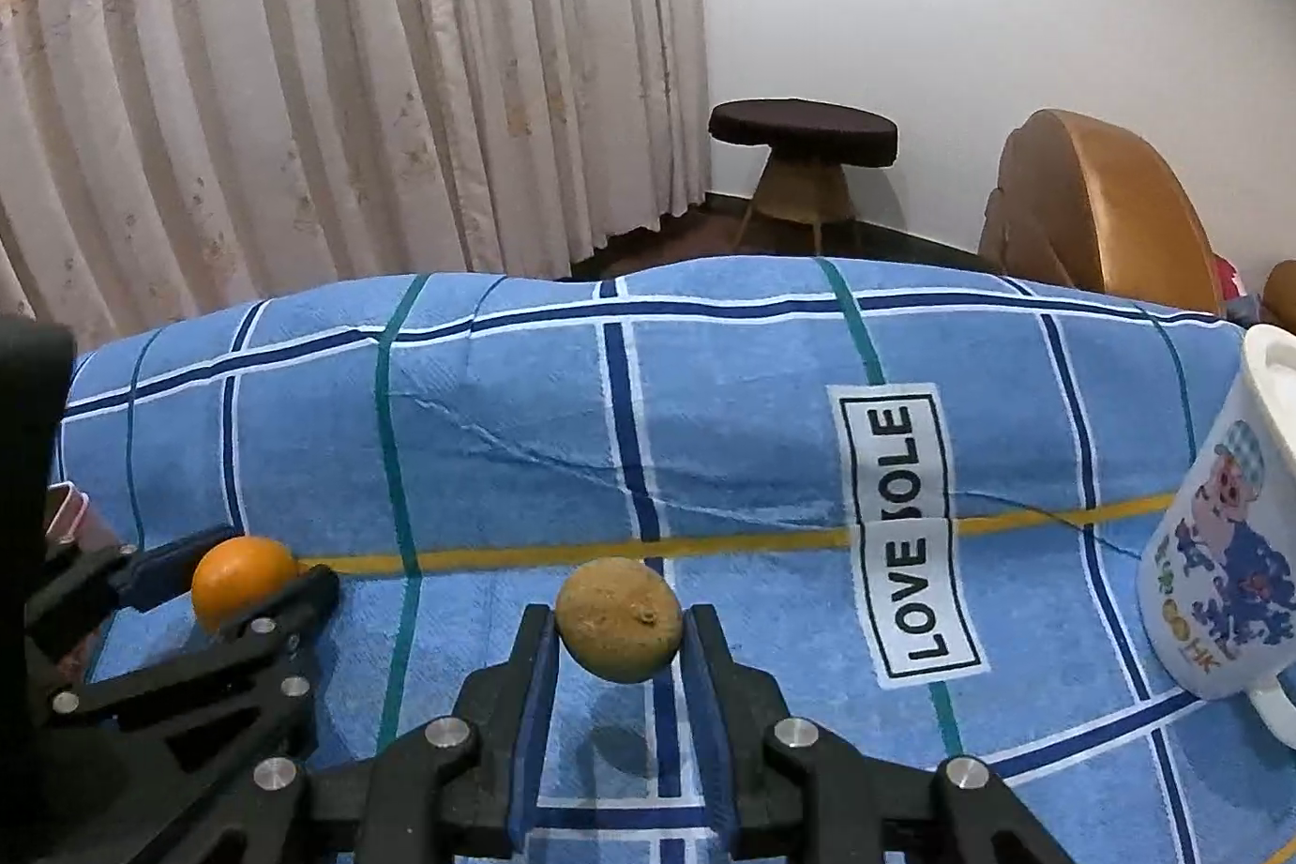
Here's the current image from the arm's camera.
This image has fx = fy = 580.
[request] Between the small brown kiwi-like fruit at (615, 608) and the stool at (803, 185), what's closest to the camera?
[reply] small brown kiwi-like fruit
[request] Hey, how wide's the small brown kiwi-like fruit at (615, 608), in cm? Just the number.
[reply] 2.4
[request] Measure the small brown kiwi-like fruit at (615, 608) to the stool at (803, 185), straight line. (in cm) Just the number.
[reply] 181.5
